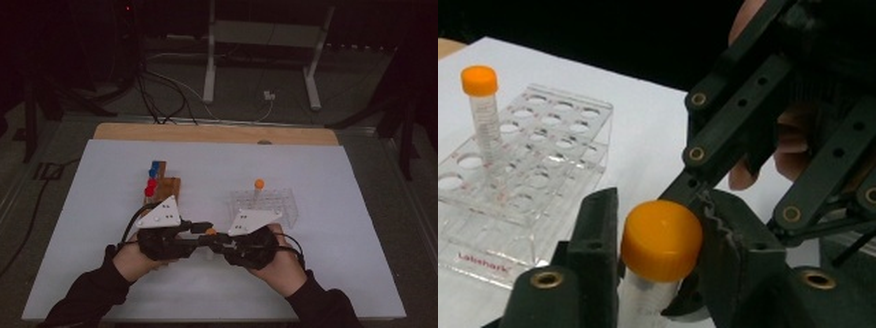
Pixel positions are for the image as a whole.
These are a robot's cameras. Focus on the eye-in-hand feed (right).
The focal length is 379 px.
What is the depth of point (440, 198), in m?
0.221
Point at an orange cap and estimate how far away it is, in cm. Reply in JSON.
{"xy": [659, 240], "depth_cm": 8.9}
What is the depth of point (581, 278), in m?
0.076
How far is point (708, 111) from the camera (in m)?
0.138
